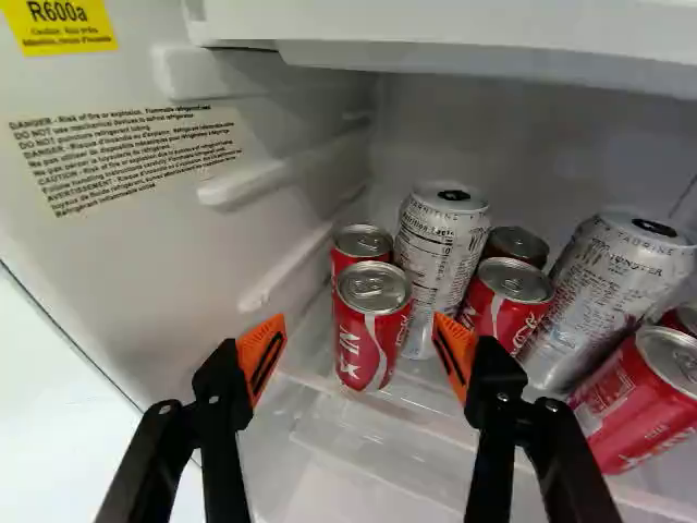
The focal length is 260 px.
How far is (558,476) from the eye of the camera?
90mm

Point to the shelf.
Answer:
(359,418)

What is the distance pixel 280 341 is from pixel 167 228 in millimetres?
94

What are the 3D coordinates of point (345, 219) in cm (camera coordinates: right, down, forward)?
(-1.7, -6.7, 33.2)

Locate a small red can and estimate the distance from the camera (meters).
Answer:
(369,343), 0.179 meters

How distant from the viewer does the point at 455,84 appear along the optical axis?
0.963ft

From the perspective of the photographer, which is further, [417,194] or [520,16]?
[417,194]

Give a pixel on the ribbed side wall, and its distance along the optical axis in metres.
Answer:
(132, 218), 0.110 metres

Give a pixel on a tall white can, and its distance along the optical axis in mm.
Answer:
[441, 245], 176 mm

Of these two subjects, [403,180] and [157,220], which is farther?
[403,180]

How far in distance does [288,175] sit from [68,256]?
0.138 meters

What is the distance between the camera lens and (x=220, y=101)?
0.438ft

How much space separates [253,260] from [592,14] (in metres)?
0.198

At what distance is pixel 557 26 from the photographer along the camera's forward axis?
7.1 centimetres

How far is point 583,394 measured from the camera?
0.184 m

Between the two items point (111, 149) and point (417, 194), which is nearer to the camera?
point (111, 149)

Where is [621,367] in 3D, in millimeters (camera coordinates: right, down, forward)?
(162, 59, 157)

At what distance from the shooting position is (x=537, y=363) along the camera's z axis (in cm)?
21.7

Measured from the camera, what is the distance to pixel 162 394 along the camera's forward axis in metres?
0.147

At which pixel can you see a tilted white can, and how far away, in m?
(612, 288), 0.161 m

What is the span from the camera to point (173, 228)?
5.05 inches

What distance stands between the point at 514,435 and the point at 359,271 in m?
0.124
